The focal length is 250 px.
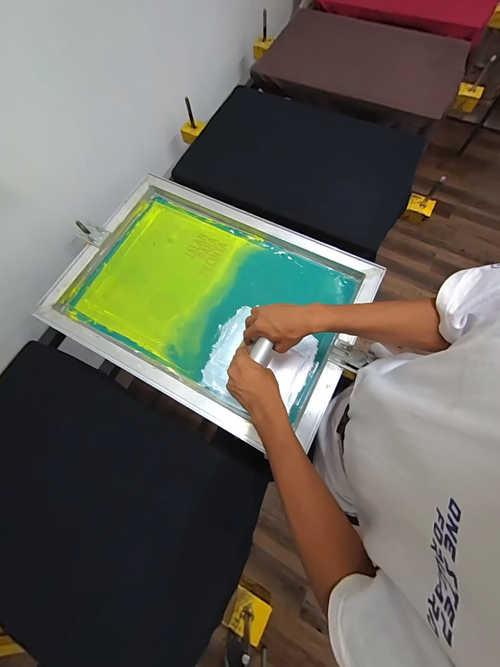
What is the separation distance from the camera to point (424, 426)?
8.42 inches

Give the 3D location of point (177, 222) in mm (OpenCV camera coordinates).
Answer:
(-190, -289, 642)

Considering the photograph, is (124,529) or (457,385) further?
(124,529)

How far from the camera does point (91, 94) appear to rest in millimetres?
845

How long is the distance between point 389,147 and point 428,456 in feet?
2.936

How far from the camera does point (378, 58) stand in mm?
875

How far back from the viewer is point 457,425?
187mm

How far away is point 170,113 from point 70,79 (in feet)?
1.025

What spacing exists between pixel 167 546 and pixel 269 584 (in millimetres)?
1014

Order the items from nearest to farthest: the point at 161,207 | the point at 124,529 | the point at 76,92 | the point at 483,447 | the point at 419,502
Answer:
the point at 483,447, the point at 419,502, the point at 124,529, the point at 161,207, the point at 76,92

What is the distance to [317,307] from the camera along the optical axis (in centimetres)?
38.7

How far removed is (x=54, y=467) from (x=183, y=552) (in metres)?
0.302

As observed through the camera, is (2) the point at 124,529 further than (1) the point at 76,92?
No

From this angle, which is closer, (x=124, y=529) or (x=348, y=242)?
(x=124, y=529)

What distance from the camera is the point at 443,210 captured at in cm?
165.4

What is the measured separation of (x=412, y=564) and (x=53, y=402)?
70.9 centimetres

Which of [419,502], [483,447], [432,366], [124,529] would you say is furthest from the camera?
[124,529]

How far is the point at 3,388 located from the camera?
54.8 centimetres

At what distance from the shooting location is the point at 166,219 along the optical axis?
650 mm

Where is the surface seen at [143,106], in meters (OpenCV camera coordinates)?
(-0.391, -0.835, 0.904)

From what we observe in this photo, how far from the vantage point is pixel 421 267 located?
5.007 ft

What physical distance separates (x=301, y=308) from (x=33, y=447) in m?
0.598

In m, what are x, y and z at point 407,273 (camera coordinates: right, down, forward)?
(0.975, -0.371, 1.520)
